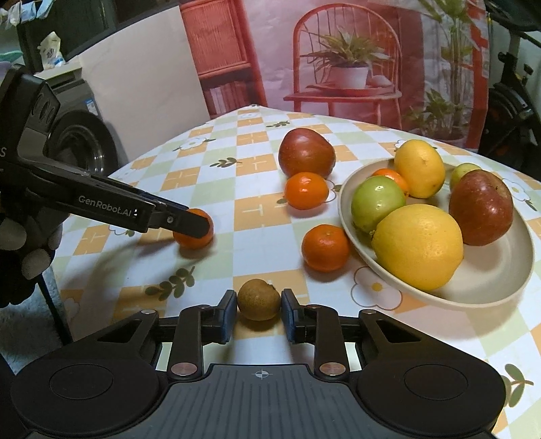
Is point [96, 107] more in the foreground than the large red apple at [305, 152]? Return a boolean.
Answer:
false
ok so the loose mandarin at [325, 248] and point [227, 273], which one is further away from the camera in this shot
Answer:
point [227, 273]
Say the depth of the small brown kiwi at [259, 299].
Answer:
13.4 cm
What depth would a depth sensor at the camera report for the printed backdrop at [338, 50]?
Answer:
65.4 cm
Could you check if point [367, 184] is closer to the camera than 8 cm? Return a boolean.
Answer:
false
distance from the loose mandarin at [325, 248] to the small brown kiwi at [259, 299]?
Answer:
6.4 cm
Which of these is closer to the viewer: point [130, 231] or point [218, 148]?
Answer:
point [130, 231]
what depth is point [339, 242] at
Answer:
17.2 cm
